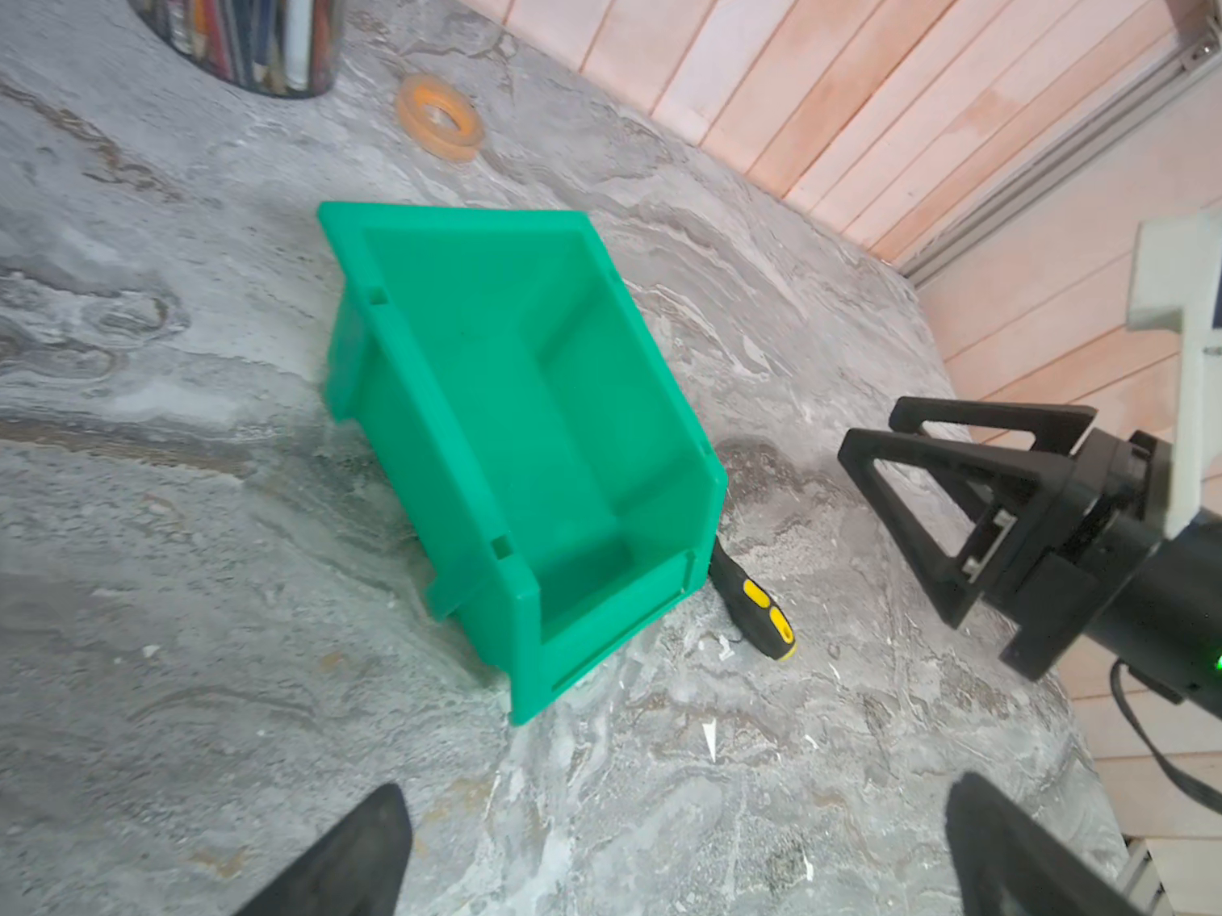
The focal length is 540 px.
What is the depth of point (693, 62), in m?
0.497
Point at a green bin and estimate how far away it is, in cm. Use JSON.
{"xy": [502, 381], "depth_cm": 29.2}
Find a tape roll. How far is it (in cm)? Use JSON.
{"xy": [427, 95], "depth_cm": 32.7}
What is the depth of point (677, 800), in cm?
27.4
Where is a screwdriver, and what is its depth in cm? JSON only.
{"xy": [760, 620], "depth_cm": 32.6}
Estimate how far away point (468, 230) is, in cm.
21.7
